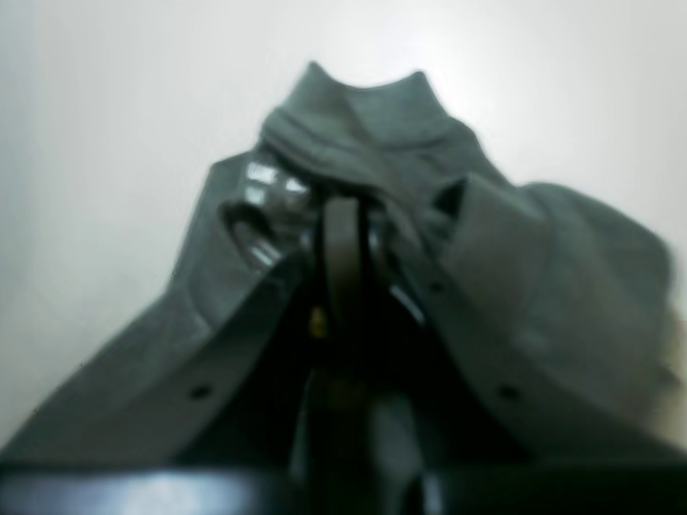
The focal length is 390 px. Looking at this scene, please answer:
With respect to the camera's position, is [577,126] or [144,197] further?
[144,197]

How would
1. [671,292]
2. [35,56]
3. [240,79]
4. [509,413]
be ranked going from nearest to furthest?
[509,413], [671,292], [240,79], [35,56]

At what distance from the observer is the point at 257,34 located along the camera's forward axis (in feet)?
0.667

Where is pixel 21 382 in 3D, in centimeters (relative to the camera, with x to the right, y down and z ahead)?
(-18.3, 7.1, 22.8)

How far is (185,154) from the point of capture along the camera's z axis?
8.16 inches

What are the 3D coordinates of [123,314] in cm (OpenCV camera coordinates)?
(-11.2, 2.9, 20.3)

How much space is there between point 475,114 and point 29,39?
342 mm

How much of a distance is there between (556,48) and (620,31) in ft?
0.067

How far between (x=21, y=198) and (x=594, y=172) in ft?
1.069

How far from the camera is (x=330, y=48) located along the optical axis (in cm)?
18.2

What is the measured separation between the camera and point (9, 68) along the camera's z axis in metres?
0.304

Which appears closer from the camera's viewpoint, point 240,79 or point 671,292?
point 671,292

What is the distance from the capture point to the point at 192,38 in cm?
22.3

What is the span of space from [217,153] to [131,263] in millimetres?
74

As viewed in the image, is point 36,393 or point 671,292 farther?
point 36,393

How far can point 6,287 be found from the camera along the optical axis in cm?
25.3

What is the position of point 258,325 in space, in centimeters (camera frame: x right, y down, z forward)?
(-1.6, 1.3, 7.4)

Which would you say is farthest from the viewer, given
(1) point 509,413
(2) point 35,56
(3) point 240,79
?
(2) point 35,56

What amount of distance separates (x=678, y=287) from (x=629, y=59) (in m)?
0.079

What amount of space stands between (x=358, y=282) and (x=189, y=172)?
0.143 meters

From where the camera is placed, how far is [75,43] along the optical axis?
272mm

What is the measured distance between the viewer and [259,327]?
0.074 m

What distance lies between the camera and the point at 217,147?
0.199 meters
